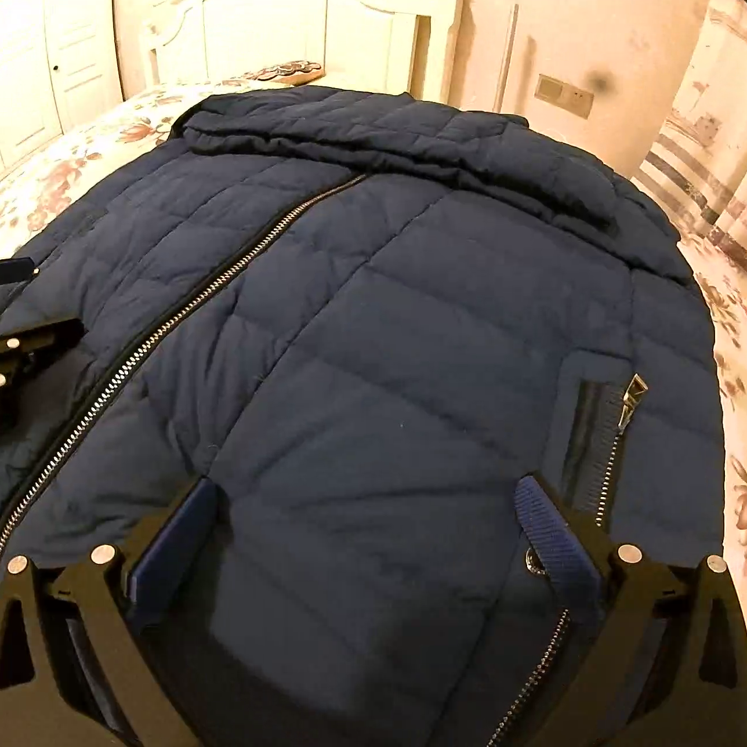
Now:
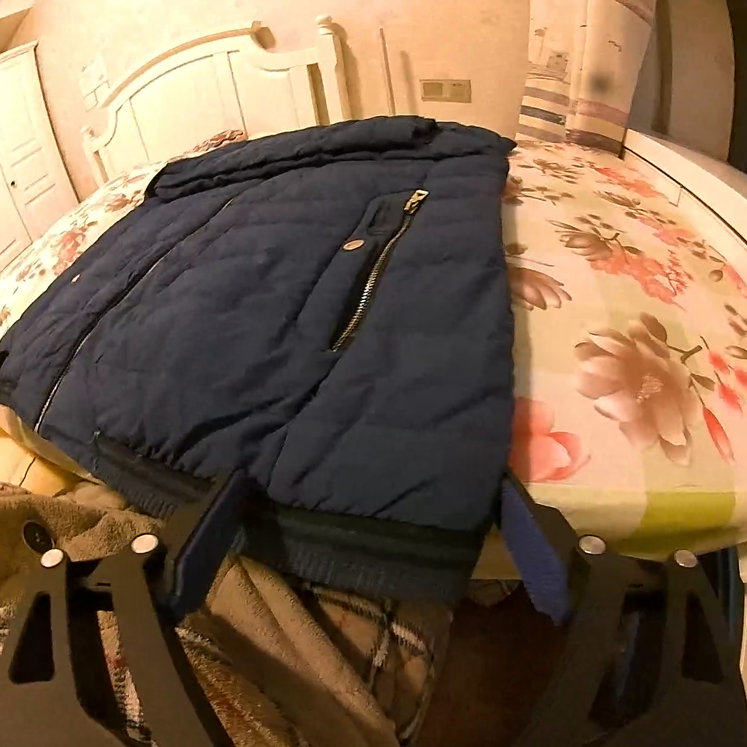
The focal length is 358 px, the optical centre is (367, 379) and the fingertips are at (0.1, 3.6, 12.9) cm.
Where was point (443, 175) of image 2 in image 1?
[657, 337]
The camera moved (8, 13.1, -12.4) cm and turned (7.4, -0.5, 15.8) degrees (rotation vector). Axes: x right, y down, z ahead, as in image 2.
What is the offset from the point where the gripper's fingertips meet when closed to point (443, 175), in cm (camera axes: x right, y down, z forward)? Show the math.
Match in image 1: (657, 337)
Lens distortion: too large to triangulate
Depth by eye ≈ 27.2 cm
Right of the camera ≈ 6.7 cm
Down from the camera ≈ -17.9 cm
Offset = (right, down, depth) - fingertips = (6.7, -17.9, 27.2) - (0.1, 3.6, 12.9) = (6.6, -21.5, 14.3) cm
Is that point where the fingertips would close? no
